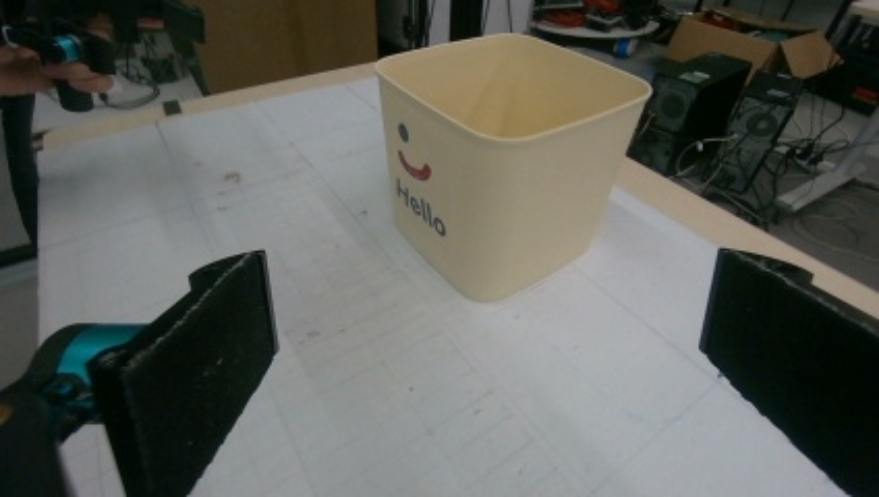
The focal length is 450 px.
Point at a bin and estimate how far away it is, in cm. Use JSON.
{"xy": [508, 156], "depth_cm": 25.4}
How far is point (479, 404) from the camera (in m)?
0.283
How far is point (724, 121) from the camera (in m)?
1.736
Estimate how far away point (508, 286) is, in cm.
34.2
